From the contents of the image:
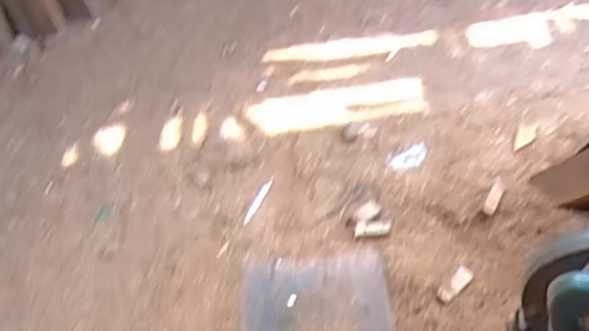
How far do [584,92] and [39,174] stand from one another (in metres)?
1.984

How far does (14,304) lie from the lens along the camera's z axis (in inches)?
62.41

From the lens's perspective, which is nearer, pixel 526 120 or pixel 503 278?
pixel 503 278

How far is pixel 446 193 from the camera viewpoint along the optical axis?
1.701m

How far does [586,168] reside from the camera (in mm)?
1438

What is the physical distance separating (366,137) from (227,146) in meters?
0.476

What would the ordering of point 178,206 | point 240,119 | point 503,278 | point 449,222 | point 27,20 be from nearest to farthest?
point 503,278
point 449,222
point 178,206
point 240,119
point 27,20

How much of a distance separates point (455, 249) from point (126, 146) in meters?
1.121

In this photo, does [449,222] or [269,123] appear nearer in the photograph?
[449,222]

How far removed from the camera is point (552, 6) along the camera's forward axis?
7.892ft

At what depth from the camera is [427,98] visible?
78.94 inches

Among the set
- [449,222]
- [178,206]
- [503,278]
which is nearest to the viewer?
[503,278]

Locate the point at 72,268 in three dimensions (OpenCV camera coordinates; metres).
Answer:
(-0.685, 0.319, 1.724)

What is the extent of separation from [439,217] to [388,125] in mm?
433

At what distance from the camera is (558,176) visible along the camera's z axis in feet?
4.943

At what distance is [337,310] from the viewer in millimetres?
684

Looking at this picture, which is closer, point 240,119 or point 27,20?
point 240,119

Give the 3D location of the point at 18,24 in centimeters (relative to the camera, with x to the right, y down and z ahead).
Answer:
(-109.6, -55.9, 222.2)

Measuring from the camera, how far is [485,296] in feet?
4.535

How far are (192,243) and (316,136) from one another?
56.5 centimetres

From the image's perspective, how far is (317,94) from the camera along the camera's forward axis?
6.532 ft

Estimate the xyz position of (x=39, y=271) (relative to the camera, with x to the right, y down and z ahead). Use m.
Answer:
(-0.770, 0.322, 1.692)

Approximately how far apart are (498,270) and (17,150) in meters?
1.721
